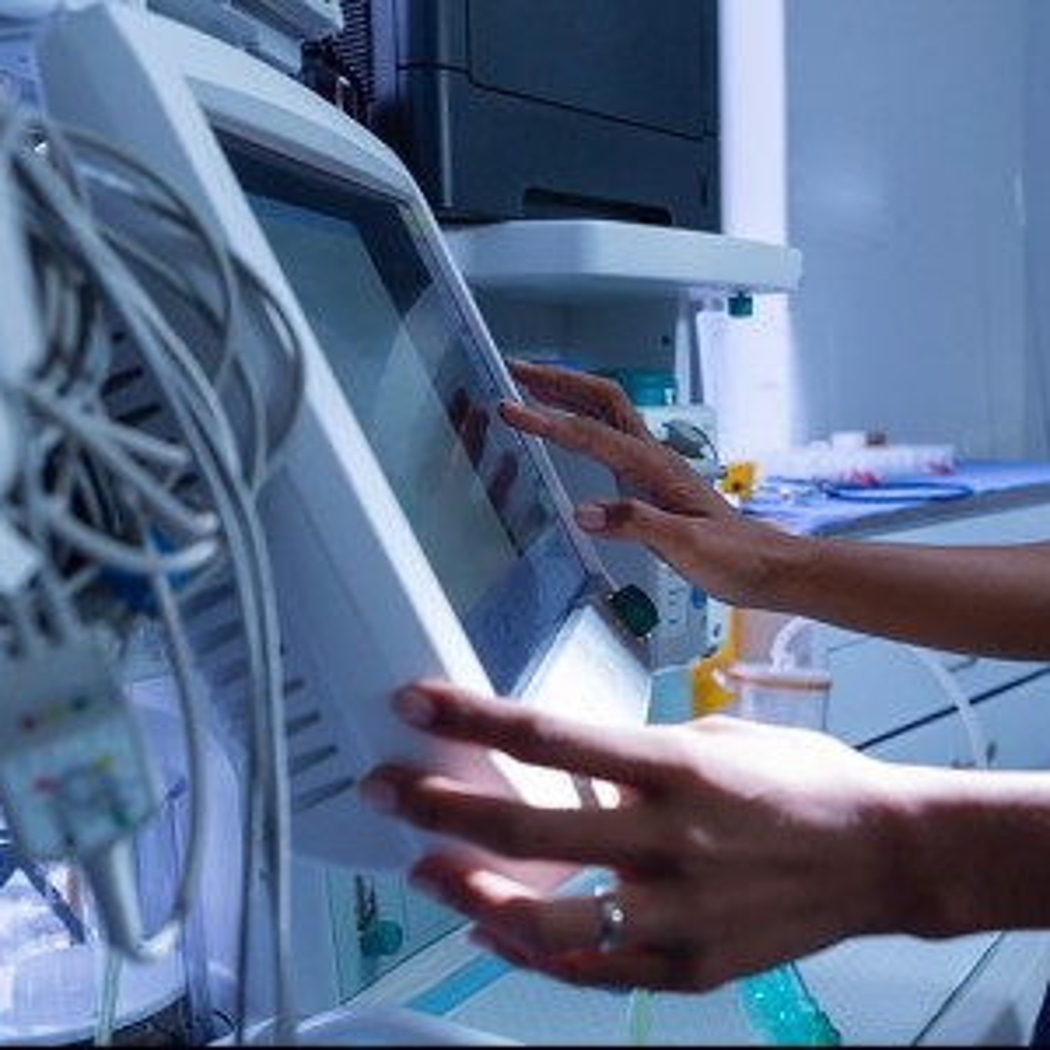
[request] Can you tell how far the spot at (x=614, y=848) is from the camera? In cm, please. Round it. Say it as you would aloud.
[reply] forty-eight centimetres
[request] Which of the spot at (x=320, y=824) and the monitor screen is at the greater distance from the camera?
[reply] the monitor screen
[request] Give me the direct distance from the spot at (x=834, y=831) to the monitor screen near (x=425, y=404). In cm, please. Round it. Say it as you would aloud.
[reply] twenty-seven centimetres
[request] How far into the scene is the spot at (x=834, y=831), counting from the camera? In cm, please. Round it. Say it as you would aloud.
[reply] forty-nine centimetres
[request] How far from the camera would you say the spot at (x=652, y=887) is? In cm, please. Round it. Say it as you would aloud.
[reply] forty-eight centimetres
